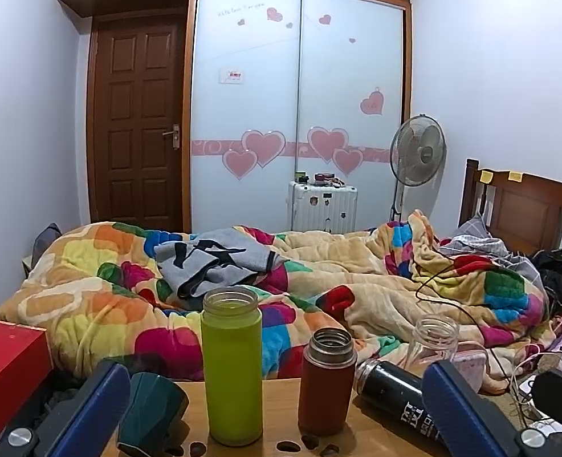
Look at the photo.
What's the distance from my viewpoint to point 46,117 in meters? Number only. 2.00
What's the camera's distance to point 398,434 in meters? Number only. 0.37
Point 130,339 is it farther from camera than point 511,255? Return a boolean. false
